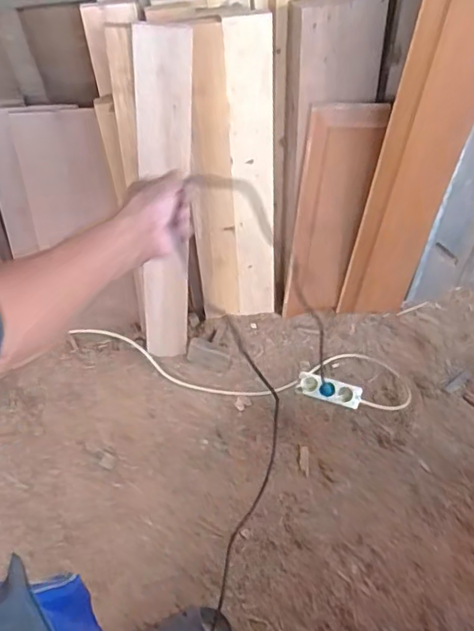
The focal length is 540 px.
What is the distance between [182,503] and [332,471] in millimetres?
385

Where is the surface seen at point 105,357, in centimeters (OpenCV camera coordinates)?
(-34.8, 11.7, 144.1)

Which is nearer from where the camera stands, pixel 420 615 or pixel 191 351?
pixel 420 615

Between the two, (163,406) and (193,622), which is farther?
(163,406)

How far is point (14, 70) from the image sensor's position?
4.323ft

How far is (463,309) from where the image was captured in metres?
1.576

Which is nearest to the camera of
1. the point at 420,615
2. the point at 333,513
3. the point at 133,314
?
the point at 420,615

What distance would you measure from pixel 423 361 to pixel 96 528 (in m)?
0.966

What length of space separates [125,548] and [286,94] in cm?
108.3

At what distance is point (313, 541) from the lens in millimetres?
1256

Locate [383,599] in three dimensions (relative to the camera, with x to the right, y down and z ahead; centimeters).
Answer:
(33.4, 64.8, 115.8)

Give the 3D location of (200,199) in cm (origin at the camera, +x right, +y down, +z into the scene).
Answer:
(-8.0, -25.7, 124.7)

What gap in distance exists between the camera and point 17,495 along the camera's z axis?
128.1 centimetres

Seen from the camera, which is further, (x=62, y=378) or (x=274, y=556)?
(x=62, y=378)

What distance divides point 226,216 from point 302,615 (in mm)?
937

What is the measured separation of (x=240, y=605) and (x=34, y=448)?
2.027 feet

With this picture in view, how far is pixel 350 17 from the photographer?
1.135 metres

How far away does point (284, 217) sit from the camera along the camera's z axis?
1.405 meters

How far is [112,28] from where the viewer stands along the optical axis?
1003 mm

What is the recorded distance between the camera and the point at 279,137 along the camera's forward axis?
127.6 cm

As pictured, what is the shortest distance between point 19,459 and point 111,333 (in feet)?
1.249

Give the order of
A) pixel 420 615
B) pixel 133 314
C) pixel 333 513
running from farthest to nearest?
1. pixel 133 314
2. pixel 333 513
3. pixel 420 615

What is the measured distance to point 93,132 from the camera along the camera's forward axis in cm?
127.0
